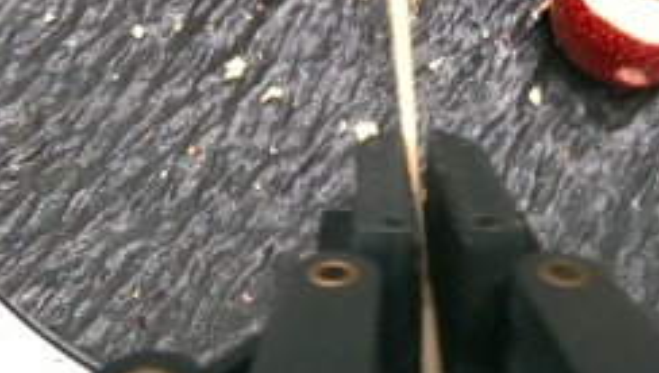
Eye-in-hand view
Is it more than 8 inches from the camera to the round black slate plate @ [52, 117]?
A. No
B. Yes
A

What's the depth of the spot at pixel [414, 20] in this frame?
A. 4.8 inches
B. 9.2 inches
A

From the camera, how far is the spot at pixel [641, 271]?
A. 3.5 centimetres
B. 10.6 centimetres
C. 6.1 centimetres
B

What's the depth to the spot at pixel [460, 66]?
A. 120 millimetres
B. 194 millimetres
A

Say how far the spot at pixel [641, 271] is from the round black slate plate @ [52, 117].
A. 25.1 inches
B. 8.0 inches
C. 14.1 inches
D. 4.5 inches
D

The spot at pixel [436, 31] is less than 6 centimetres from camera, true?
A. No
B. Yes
A

